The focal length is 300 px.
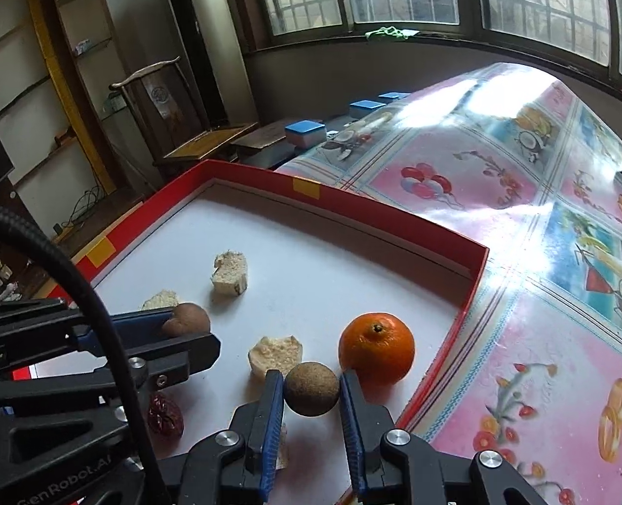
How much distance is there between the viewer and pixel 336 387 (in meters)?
0.11

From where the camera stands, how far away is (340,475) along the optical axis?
103mm

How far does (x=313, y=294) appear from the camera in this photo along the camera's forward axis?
17.8 cm

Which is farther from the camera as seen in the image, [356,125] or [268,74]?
[268,74]

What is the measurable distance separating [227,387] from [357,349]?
72mm

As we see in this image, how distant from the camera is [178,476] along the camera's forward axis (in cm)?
5.6

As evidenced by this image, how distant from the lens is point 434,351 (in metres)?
0.14

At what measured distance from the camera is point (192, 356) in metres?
0.12

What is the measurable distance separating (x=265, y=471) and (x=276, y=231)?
180mm

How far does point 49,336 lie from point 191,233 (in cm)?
16.1

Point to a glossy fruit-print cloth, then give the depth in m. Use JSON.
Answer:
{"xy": [565, 299], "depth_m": 0.150}

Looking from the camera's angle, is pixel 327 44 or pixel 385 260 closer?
pixel 385 260

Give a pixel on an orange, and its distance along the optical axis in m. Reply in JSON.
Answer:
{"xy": [376, 347], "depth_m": 0.115}

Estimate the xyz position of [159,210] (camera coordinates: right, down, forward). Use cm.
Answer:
(-14.3, -4.5, 26.3)

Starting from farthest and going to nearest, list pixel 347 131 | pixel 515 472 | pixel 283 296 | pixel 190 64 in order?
pixel 190 64, pixel 347 131, pixel 283 296, pixel 515 472

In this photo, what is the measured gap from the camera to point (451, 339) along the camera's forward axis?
12.0 centimetres

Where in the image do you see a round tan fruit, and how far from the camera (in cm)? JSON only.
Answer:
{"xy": [311, 389], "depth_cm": 10.5}

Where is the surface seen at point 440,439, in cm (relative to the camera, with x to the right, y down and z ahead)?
(6.1, 8.3, 11.1)

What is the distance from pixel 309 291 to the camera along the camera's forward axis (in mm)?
180

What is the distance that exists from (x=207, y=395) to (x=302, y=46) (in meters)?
1.77
